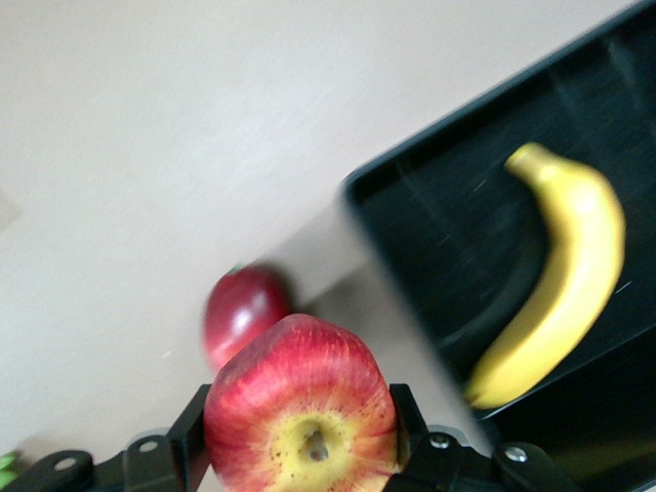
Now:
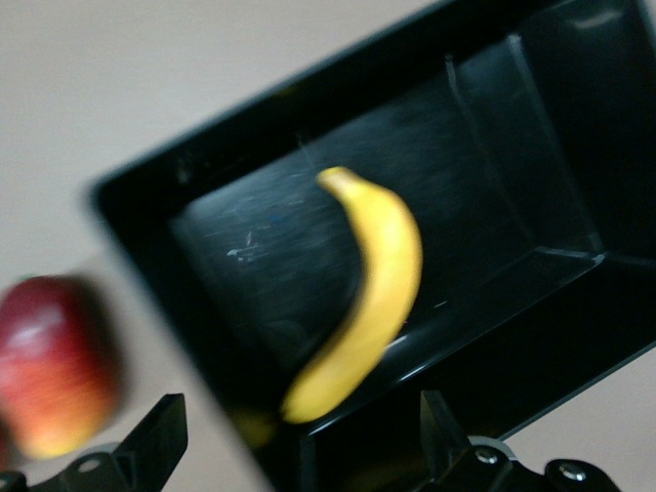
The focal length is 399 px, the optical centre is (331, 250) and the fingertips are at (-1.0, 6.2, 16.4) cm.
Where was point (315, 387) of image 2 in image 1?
[510, 372]
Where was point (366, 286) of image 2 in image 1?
[558, 268]
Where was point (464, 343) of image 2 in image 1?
[650, 325]
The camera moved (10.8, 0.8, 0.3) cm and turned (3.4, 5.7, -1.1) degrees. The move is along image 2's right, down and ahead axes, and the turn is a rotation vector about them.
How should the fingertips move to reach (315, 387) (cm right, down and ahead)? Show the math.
Match in image 1: (510, 372)
Lens distortion: small
Without the rotation = (510, 372) rotated by (-3.4, -5.7, 1.1) degrees = (465, 396)
Disparity in x = 465 - 315 = 150 px
Pixels from centre = 465 - 331 = 134 px
Depth = (focal length × move right - pixels from centre × move ahead) / disparity = (399 × 10.8 - 134 × 0.3) / 150 = (4309.2 - 40.2) / 150 = 4269 / 150 = 28.5 cm
Right of the camera = (x - centre x) × depth / focal length = (315 - 331) × 28.5 / 399 = -1.1 cm
Down from the camera = (y - centre y) × depth / focal length = (387 - 250) × 28.5 / 399 = 9.8 cm
From the fingertips = (right, down, depth) - fingertips = (-1.1, 9.8, 28.5) - (-1.0, 6.2, 16.4) = (-0.1, 3.6, 12.1) cm
Between the fingers? no
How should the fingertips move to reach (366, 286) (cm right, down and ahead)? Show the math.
Match in image 1: (558, 268)
Lens distortion: small
Without the rotation = (558, 268) rotated by (-3.4, -5.7, 1.1) degrees = (508, 294)
Disparity in x = 508 - 366 = 142 px
Pixels from centre = 508 - 331 = 177 px
Depth = (focal length × move right - pixels from centre × move ahead) / disparity = (399 × 10.8 - 177 × 0.3) / 142 = (4309.2 - 53.1) / 142 = 4256.1 / 142 = 30.0 cm
Right of the camera = (x - centre x) × depth / focal length = (366 - 331) × 30.0 / 399 = 2.6 cm
Down from the camera = (y - centre y) × depth / focal length = (286 - 250) × 30.0 / 399 = 2.7 cm
From the fingertips = (right, down, depth) - fingertips = (2.6, 2.7, 30.0) - (-1.0, 6.2, 16.4) = (3.6, -3.5, 13.6) cm
Between the fingers? no
